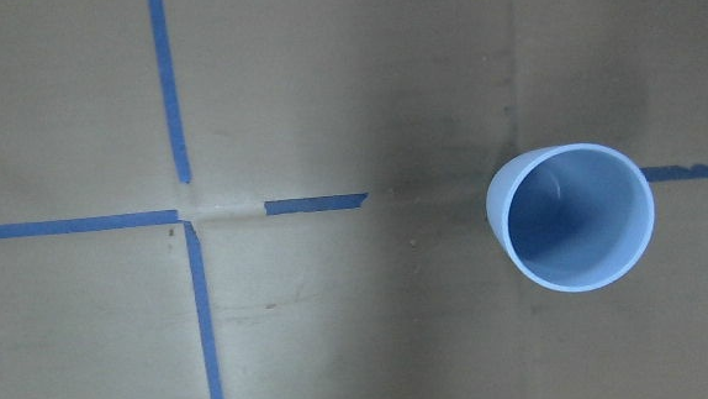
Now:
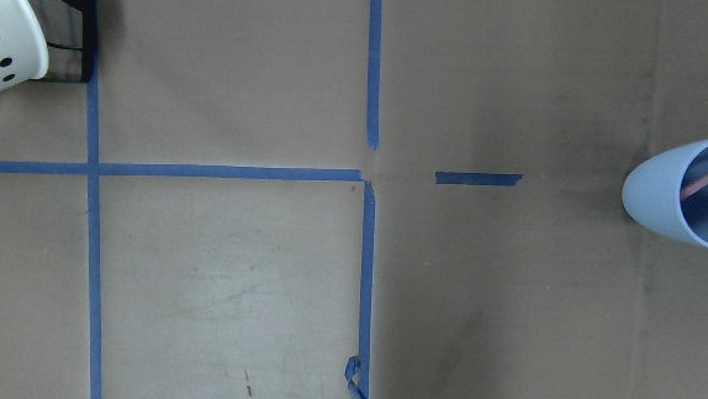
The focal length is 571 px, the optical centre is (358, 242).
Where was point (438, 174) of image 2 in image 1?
[267, 204]
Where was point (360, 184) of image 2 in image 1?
[179, 226]
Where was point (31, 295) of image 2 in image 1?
out of view
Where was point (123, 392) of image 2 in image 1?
out of view
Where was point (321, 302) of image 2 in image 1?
[160, 363]
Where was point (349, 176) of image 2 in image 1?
[164, 218]
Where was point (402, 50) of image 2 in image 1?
[198, 59]
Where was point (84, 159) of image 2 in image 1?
out of view
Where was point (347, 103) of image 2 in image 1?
[144, 133]
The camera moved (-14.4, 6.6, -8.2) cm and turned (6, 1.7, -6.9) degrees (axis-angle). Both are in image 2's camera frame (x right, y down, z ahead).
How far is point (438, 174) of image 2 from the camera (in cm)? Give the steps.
Same point in image 1: (267, 204)
Lens distortion: small
With the camera's turn undone = (267, 204) rotated by (-6, -1.7, 6.9) degrees = (251, 252)
Shift in x = 251 − 438 = -187 px
Pixels from centre = 251 − 358 = -107 px
Depth = (focal length × move right − pixels from centre × move ahead) / shift = (571 × (-14.4) − (-107) × (-8.2)) / (-187) = (-8222.4 − 877.4) / (-187) = -9099.8 / (-187) = 48.7 cm
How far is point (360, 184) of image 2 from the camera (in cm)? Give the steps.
Same point in image 1: (179, 226)
Lens distortion: small
With the camera's turn undone = (179, 226) rotated by (-6, -1.7, 6.9) degrees = (160, 263)
Shift in x = 160 − 360 = -200 px
Pixels from centre = 160 − 358 = -198 px
Depth = (focal length × move right − pixels from centre × move ahead) / shift = (571 × (-14.4) − (-198) × (-8.2)) / (-200) = (-8222.4 − 1623.6) / (-200) = -9846 / (-200) = 49.2 cm
